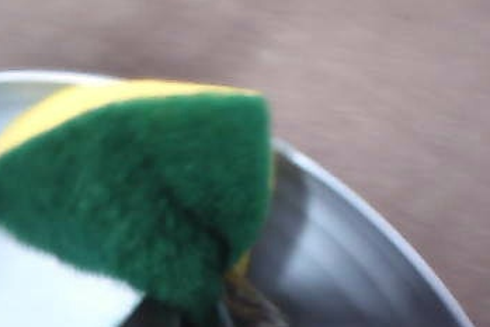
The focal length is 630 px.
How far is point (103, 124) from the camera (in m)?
0.11
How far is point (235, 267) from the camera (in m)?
0.13
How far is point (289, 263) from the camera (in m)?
0.18
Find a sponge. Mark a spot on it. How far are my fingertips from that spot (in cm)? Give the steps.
Where the fingertips would meet: pixel (198, 285), depth ~ 13.4 cm
Sponge: pixel (136, 180), depth ~ 11.3 cm
Forward = object depth - fingertip depth = 11.3 - 13.4 = -2.1 cm
Right of the fingertips ~ -1.1 cm
Down from the fingertips ~ -2.3 cm
Straight-line distance = sqrt(forward**2 + right**2 + down**2) = sqrt((-2.1)**2 + (-1.1)**2 + (-2.3)**2) = 3.3 cm
